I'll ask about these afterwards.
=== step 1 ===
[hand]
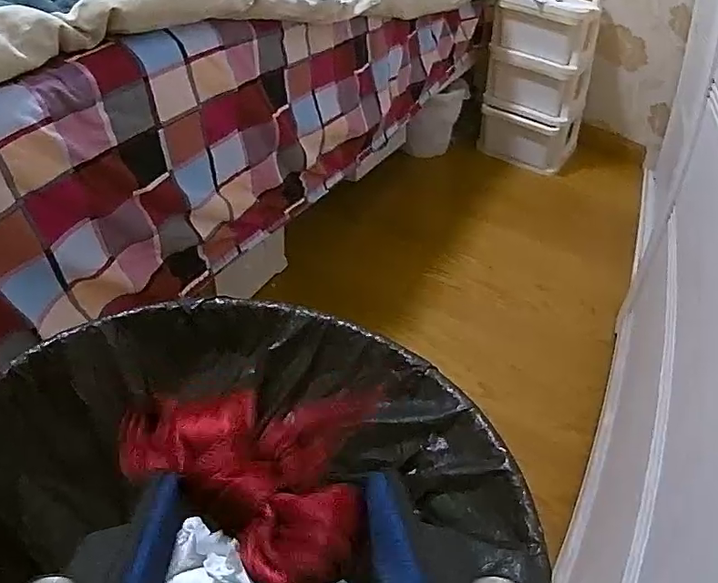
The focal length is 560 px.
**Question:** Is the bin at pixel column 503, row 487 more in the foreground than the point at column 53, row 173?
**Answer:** yes

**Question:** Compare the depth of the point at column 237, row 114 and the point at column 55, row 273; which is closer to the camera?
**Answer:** the point at column 55, row 273

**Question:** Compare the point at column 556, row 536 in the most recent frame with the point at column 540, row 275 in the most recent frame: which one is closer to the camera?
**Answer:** the point at column 556, row 536 in the most recent frame

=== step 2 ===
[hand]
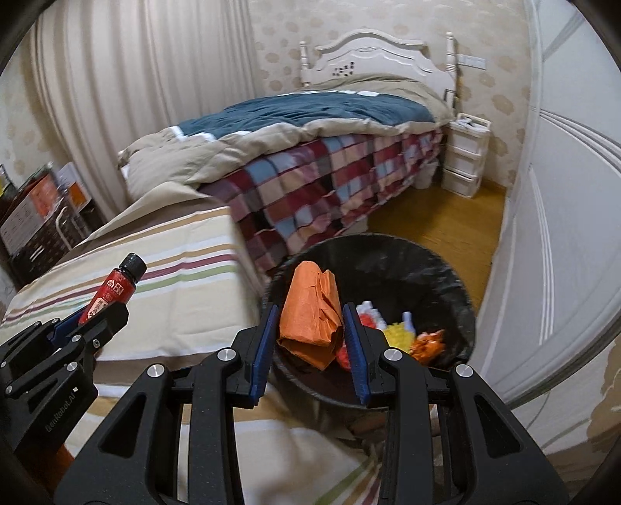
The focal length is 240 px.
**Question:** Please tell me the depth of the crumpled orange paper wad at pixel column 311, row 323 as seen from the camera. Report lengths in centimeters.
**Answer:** 10.4 cm

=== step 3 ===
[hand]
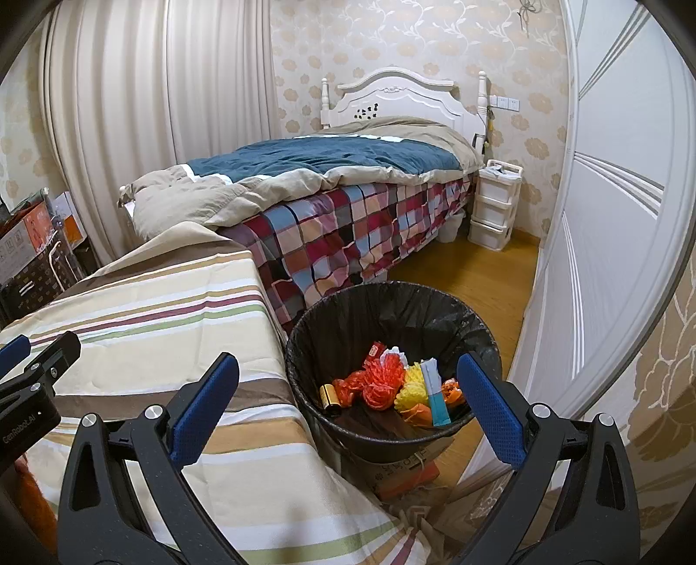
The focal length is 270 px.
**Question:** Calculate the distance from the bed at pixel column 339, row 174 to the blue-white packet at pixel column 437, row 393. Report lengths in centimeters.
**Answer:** 59.2 cm

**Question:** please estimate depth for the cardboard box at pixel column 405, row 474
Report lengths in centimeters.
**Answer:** 42.0 cm

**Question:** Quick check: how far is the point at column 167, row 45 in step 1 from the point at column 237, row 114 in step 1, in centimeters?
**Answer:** 15.6 cm

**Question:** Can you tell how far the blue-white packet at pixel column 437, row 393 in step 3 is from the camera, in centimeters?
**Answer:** 30.1 cm

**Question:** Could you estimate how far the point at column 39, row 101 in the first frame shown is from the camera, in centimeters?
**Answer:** 44.5 cm

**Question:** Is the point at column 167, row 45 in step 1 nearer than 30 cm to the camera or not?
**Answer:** no

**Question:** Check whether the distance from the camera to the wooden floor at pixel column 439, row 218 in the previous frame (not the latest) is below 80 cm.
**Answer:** no

